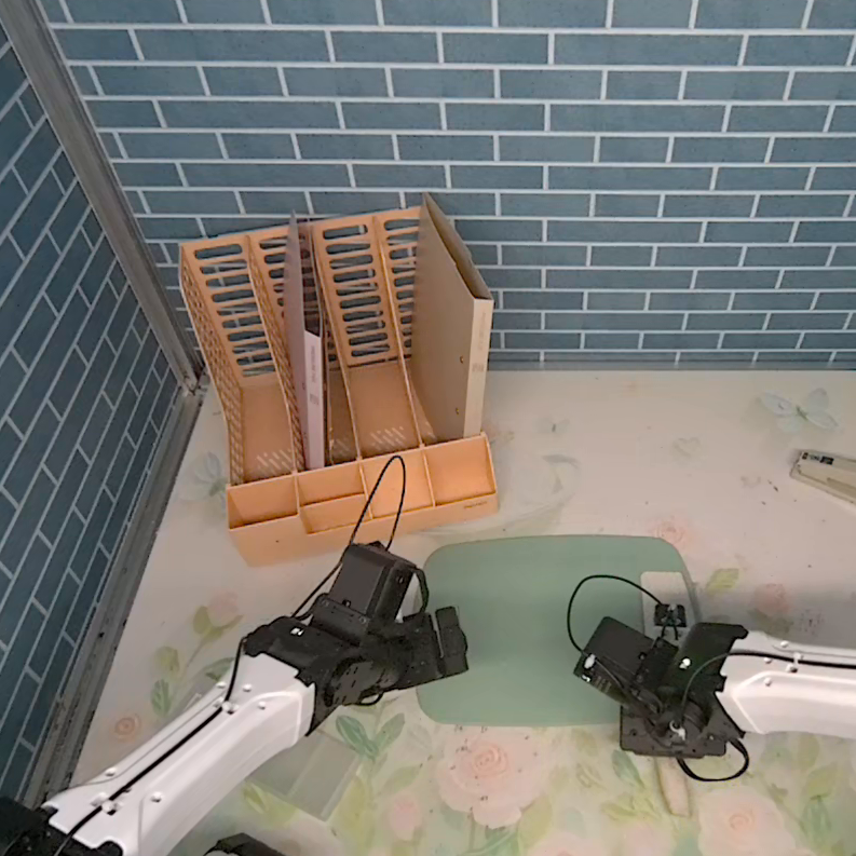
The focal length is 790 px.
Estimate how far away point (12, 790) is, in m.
0.858
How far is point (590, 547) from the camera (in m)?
1.043
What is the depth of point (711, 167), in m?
1.013
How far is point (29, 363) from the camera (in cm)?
88.6
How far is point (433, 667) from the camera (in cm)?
76.5
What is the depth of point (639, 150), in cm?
99.5
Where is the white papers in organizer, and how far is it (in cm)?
(307, 350), 86.1 cm
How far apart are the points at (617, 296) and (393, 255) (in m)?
0.329
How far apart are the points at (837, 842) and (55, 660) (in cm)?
89.3
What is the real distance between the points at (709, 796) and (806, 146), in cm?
77.0
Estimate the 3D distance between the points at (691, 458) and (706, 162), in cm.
40.1
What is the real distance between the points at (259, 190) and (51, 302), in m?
0.283
